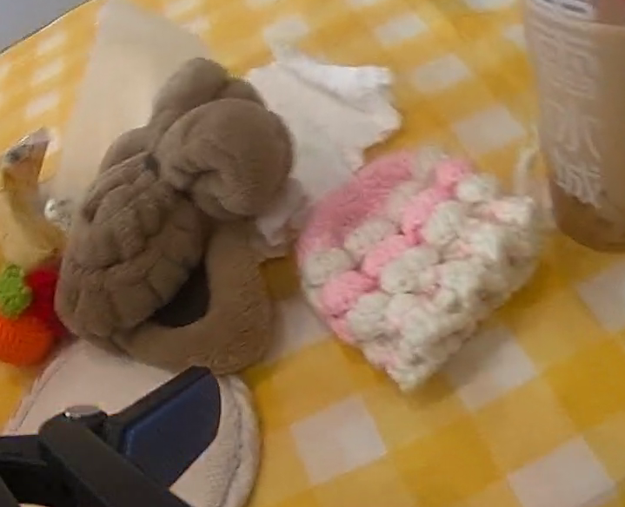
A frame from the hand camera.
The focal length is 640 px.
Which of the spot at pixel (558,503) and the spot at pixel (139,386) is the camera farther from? The spot at pixel (139,386)
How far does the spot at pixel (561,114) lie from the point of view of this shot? 18.9cm
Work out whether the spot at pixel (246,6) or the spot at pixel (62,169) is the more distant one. The spot at pixel (246,6)
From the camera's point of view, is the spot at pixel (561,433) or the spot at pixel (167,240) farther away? The spot at pixel (167,240)
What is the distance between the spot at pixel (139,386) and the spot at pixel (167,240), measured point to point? 6.1cm
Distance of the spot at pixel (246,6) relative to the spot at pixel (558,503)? 36.3cm
